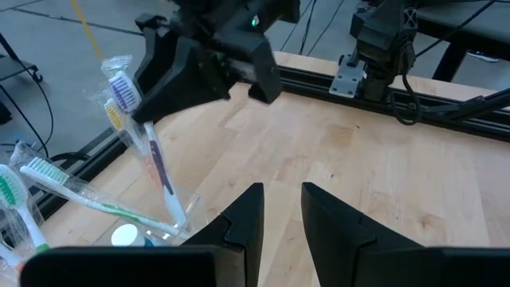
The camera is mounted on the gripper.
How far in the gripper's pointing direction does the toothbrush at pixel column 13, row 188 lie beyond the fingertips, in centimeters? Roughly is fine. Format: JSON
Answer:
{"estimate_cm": 6}
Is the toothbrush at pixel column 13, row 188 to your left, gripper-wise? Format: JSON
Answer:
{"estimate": true}
